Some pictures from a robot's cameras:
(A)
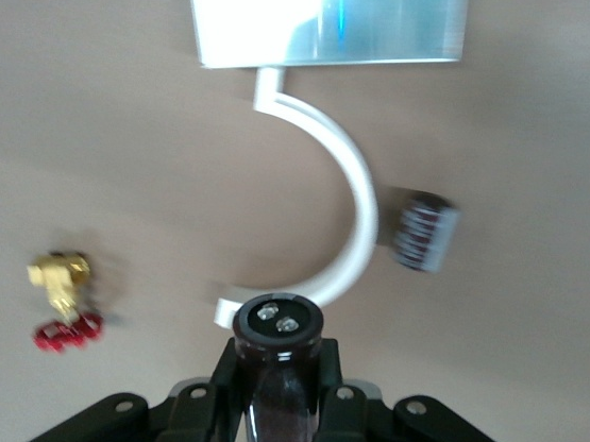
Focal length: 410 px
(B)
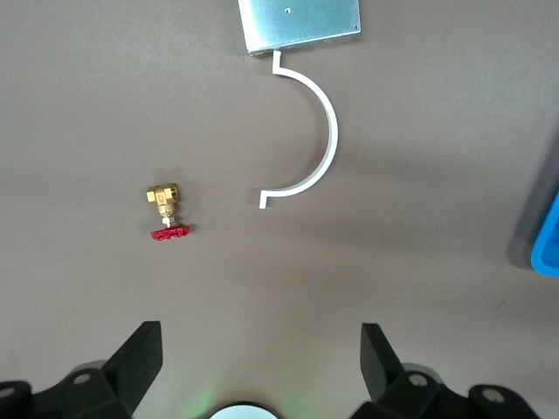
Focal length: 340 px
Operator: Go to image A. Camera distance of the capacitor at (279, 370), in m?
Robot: Approx. 0.130 m.
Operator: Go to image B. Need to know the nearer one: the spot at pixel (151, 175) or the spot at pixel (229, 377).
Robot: The spot at pixel (151, 175).
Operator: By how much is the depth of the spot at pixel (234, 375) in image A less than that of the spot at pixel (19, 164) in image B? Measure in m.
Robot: 0.325 m.
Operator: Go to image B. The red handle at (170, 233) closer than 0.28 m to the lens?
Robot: No.
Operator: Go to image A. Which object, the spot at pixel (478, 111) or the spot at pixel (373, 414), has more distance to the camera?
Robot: The spot at pixel (478, 111).
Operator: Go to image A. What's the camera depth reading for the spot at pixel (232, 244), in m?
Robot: Approx. 0.315 m.
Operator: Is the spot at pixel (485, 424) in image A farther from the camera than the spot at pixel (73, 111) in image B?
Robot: No.
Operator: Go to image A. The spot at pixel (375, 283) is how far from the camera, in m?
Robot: Approx. 0.317 m.
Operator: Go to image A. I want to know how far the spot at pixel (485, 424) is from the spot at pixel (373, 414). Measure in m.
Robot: Approx. 0.333 m.
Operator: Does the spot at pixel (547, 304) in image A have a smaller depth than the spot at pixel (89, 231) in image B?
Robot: Yes.
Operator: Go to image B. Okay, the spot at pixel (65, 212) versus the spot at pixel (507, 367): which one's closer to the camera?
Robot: The spot at pixel (65, 212).
